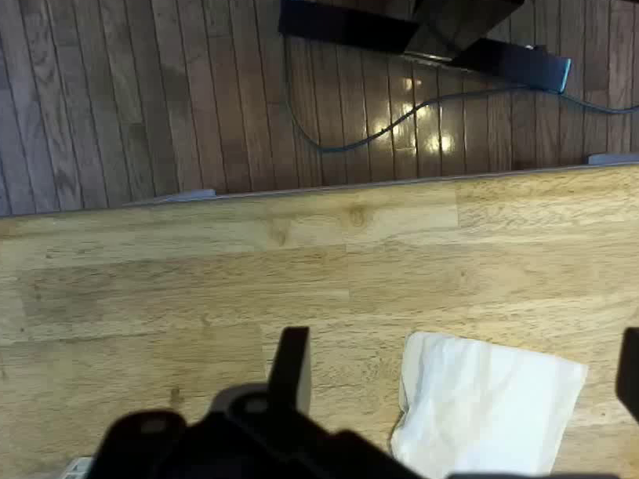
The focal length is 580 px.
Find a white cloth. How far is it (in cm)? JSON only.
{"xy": [488, 394], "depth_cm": 51.9}
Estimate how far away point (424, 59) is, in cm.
124.9
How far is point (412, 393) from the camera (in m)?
0.520
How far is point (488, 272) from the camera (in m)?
0.507
